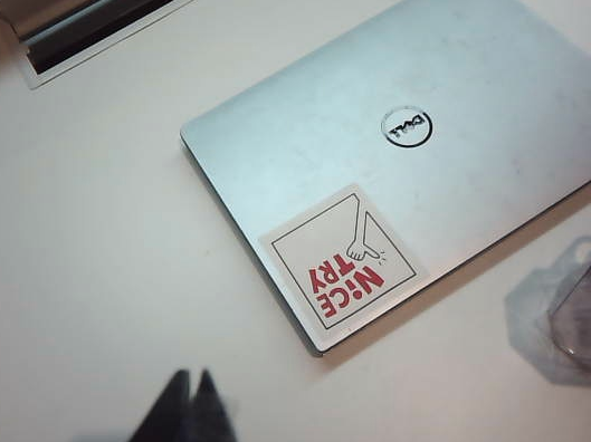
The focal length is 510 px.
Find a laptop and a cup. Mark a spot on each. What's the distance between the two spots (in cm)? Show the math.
Laptop: pixel (401, 141), depth ~ 41.5 cm
Cup: pixel (560, 317), depth ~ 35.7 cm
Difference across the image ~ 15.9 cm
Depth difference = 41.5 - 35.7 = 5.8 cm
Total distance = sqrt(difference across the image**2 + depth difference**2) = sqrt(15.9**2 + 5.8**2) = 16.9 cm
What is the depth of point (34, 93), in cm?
52.5
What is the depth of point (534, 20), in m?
0.45
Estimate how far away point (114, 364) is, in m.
0.39
